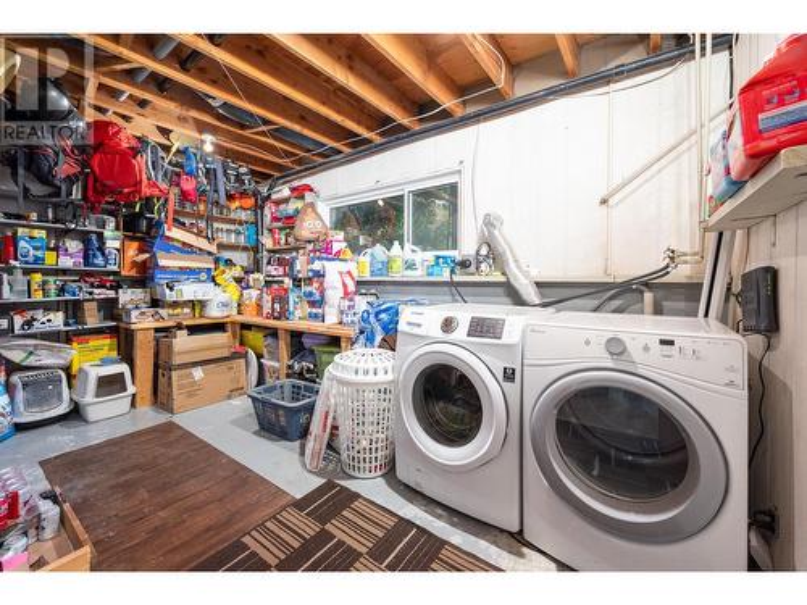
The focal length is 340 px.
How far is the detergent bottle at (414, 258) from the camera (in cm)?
268.6
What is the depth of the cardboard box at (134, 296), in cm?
300.8
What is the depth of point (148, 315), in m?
2.86
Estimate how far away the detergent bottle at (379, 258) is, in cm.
288.7
